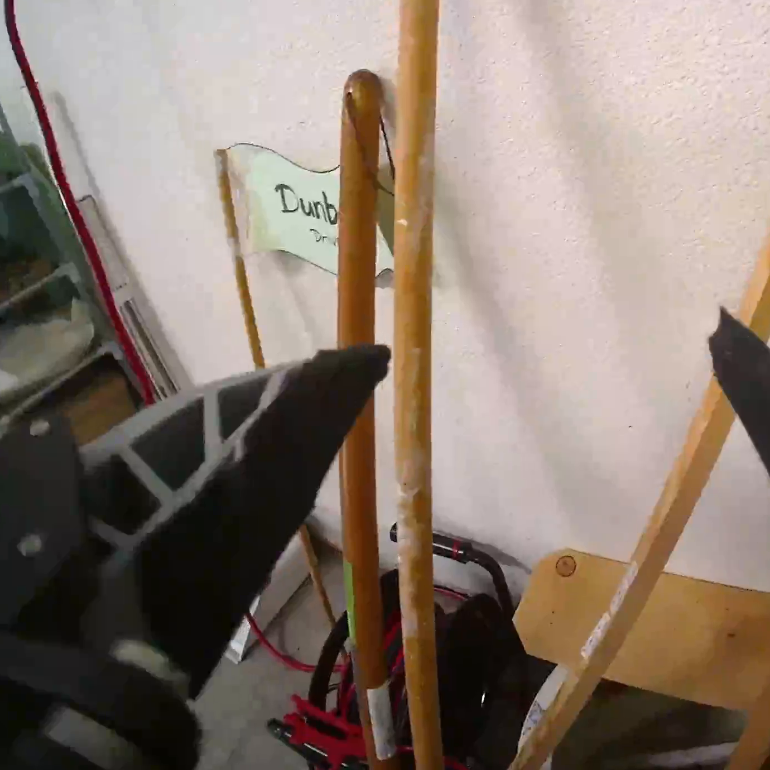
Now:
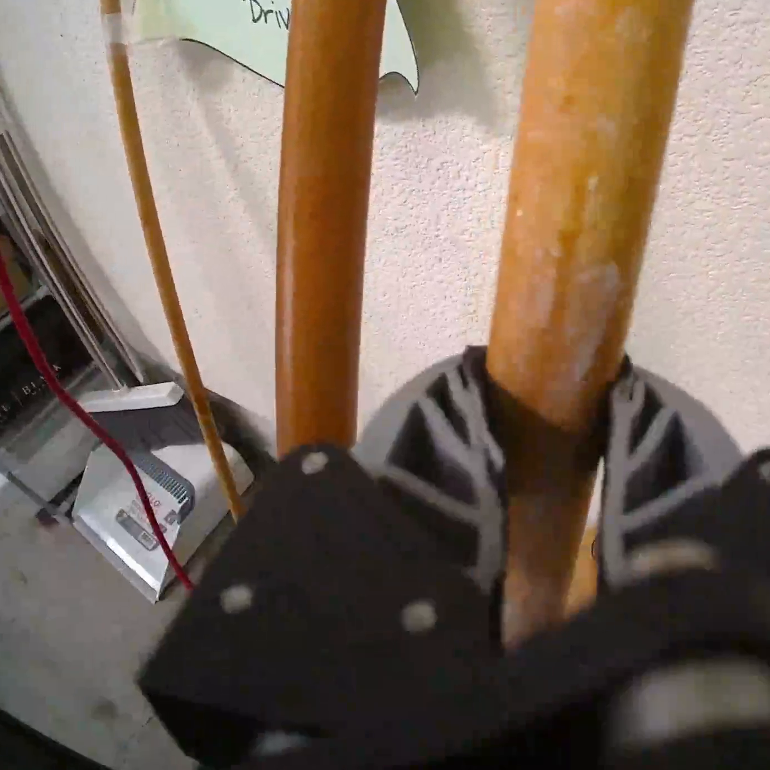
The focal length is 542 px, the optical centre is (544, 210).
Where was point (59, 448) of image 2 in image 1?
hidden
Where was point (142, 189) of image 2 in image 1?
[254, 335]
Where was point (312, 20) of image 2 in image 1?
[348, 266]
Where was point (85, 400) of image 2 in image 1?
hidden
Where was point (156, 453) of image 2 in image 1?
hidden
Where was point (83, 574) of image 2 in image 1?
hidden
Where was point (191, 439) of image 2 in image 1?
hidden
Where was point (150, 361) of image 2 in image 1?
hidden
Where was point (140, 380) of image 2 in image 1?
hidden
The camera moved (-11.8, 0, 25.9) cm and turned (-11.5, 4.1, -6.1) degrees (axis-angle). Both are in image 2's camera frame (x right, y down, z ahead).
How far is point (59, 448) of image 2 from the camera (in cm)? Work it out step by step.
In image 1: hidden, so can't triangulate
Depth ≈ 79.9 cm
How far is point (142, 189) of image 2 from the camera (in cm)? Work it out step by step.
In image 1: (254, 335)
Lens distortion: too large to triangulate
Depth ≈ 35.6 cm
